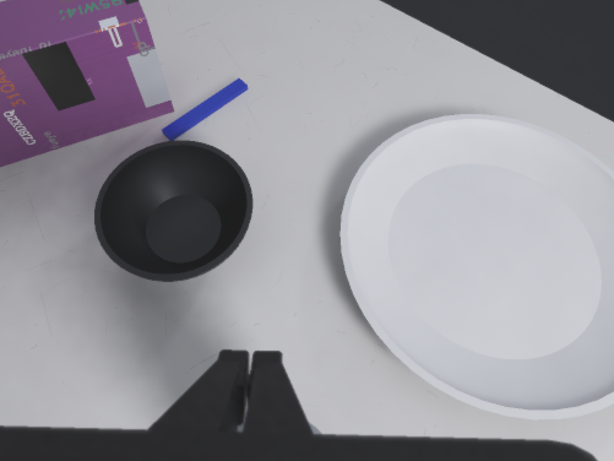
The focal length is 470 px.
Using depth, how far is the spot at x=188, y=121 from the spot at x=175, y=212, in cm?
7.9 centimeters
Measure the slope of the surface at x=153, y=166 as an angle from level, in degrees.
63°
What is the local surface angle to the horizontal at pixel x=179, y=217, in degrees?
0°
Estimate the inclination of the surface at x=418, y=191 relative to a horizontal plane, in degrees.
0°
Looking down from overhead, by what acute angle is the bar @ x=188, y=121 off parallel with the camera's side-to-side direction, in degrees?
44°
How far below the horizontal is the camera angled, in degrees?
65°
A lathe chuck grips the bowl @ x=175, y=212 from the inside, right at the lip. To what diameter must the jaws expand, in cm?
9.4 centimeters
